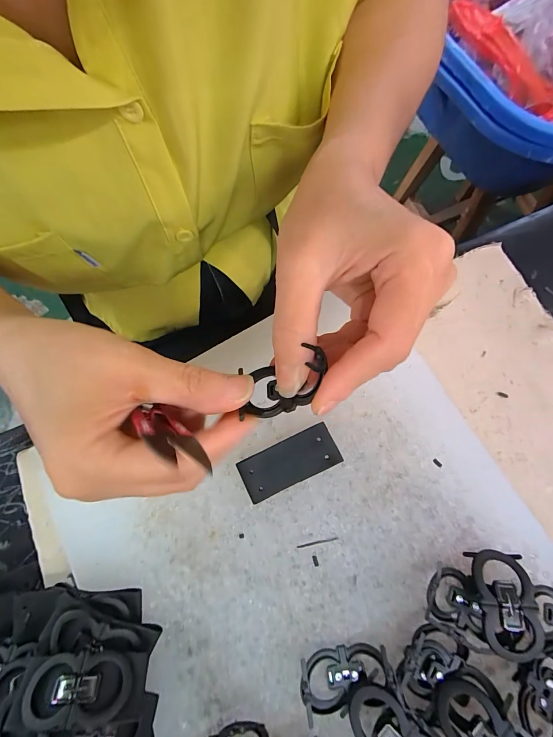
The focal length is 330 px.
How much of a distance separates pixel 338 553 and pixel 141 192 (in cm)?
25.0

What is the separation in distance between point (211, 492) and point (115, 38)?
0.238 meters

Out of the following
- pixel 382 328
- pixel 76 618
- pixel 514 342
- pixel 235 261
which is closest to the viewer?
pixel 382 328

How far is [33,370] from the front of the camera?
0.440 feet

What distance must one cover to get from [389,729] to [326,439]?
141 millimetres

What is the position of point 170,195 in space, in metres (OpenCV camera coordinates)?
(-0.067, -0.110, 0.210)

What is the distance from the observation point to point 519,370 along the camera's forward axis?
0.227 metres

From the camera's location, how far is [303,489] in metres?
0.202

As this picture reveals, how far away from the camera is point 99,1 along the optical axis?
5.55 inches

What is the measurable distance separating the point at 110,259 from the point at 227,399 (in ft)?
0.553

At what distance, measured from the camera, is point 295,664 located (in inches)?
7.14

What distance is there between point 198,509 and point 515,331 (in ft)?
0.810

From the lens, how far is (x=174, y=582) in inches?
7.70

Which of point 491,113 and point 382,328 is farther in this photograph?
point 491,113

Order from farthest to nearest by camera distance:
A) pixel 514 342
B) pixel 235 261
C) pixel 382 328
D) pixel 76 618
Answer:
1. pixel 235 261
2. pixel 514 342
3. pixel 76 618
4. pixel 382 328

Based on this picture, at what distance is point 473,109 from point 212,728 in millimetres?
575

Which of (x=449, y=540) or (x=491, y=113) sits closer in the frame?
(x=449, y=540)

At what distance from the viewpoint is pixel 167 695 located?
18.1 cm

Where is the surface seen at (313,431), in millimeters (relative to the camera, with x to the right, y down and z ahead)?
(23, 39, 205)

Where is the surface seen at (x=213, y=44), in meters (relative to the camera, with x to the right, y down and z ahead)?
(-0.032, -0.164, 0.166)

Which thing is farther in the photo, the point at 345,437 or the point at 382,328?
the point at 345,437

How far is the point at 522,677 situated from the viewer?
0.165m

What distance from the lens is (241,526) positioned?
200mm
